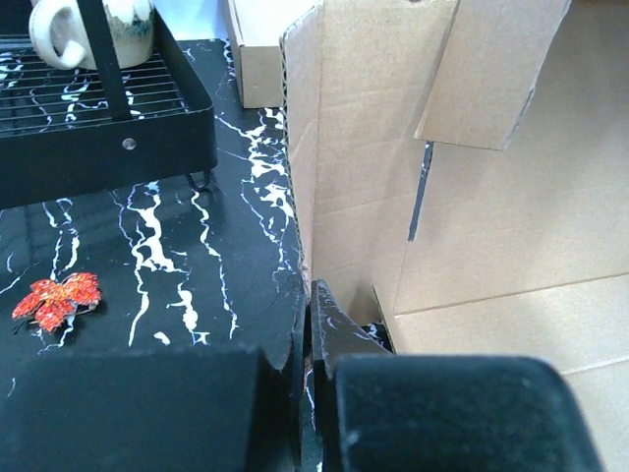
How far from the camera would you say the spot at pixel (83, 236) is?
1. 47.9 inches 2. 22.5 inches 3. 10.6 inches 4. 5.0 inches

3. 10.6 inches

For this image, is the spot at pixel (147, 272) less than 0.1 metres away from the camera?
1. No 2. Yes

1. No

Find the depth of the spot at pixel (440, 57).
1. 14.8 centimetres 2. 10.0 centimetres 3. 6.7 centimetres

1. 14.8 centimetres

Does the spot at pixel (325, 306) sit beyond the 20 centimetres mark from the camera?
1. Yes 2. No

2. No

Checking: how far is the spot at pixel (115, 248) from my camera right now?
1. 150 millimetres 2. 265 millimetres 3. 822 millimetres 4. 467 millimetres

2. 265 millimetres

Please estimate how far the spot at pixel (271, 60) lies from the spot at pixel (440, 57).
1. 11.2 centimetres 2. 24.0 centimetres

2. 24.0 centimetres

